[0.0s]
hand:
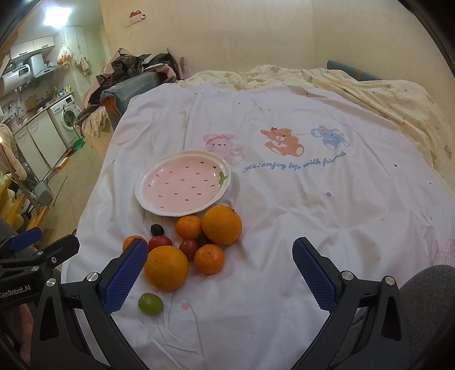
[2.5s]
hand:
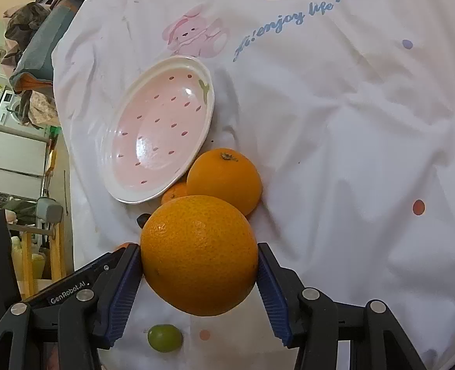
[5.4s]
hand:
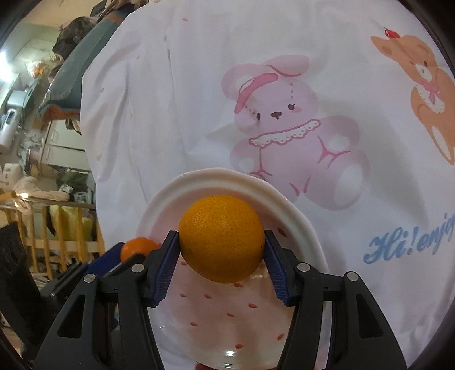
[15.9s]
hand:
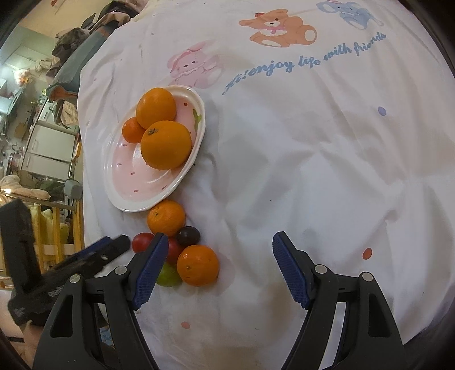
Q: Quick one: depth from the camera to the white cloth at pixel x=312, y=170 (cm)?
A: about 13.9 cm
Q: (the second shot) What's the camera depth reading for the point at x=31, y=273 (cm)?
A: about 110.2 cm
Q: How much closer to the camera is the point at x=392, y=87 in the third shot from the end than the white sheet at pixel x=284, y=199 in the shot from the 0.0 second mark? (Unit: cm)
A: 15.8 cm
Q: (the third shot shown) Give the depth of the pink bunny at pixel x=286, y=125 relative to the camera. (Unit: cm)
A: about 12.0 cm
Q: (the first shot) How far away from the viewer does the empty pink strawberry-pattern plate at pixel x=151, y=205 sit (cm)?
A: about 31.0 cm
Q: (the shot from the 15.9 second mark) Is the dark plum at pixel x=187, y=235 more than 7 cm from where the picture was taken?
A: yes
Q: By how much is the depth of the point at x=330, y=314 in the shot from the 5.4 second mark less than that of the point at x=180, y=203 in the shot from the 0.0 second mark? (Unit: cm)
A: 25.3 cm
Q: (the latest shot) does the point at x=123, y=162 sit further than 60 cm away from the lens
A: no
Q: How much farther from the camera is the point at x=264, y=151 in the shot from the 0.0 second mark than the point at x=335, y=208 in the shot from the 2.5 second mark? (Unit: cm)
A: 24.6 cm
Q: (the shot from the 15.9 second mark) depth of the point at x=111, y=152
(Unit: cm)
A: about 26.0 cm
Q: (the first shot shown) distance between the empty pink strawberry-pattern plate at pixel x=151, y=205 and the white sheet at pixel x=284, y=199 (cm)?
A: about 24.7 cm
